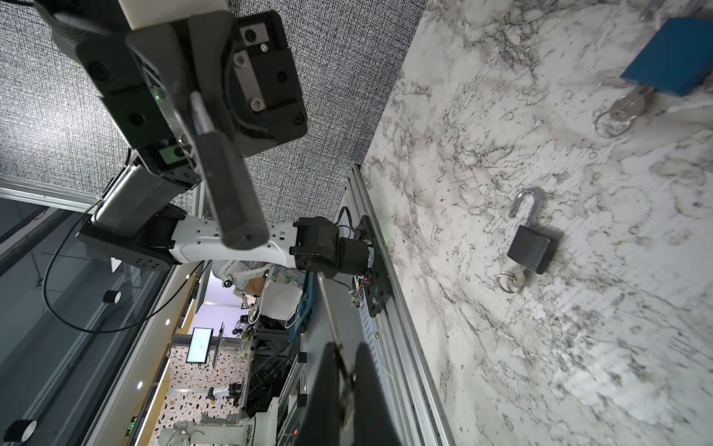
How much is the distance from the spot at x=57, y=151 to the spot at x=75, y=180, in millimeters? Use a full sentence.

The real-world distance between the spot at x=57, y=151 and the spot at x=75, y=180 is approximately 72 millimeters.

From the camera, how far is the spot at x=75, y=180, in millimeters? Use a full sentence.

The camera sees the spot at x=75, y=180 at a depth of 651 millimeters.

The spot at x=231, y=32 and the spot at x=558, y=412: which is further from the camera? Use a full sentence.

Of the pair the spot at x=231, y=32 and the spot at x=558, y=412, the one farther out is the spot at x=558, y=412.

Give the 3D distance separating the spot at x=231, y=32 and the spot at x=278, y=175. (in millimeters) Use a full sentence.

The distance of the spot at x=231, y=32 from the spot at x=278, y=175 is about 649 millimeters.

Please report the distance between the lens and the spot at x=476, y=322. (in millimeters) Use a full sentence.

The depth at the spot at x=476, y=322 is 268 millimeters.

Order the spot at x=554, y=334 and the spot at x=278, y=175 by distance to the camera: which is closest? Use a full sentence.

Weighing the spot at x=554, y=334 against the spot at x=278, y=175 for camera distance, the nearer is the spot at x=554, y=334.

